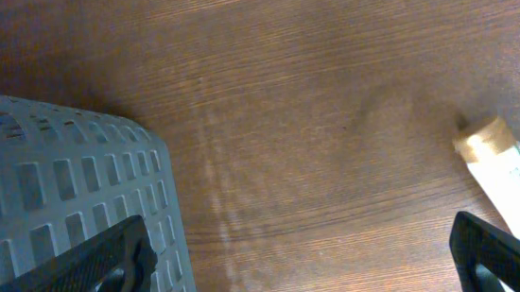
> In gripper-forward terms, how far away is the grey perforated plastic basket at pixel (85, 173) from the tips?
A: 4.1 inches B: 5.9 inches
A
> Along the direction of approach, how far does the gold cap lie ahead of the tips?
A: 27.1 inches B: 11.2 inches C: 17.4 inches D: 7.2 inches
D
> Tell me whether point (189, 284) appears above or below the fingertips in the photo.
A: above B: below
B
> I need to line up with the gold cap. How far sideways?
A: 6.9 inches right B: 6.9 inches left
A
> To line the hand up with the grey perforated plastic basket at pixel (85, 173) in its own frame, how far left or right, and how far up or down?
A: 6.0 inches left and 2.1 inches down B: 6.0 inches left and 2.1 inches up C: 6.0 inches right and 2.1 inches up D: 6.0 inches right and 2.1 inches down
A
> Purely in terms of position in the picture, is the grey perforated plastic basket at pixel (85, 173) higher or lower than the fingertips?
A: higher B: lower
A
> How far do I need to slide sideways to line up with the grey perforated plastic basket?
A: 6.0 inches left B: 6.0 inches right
A
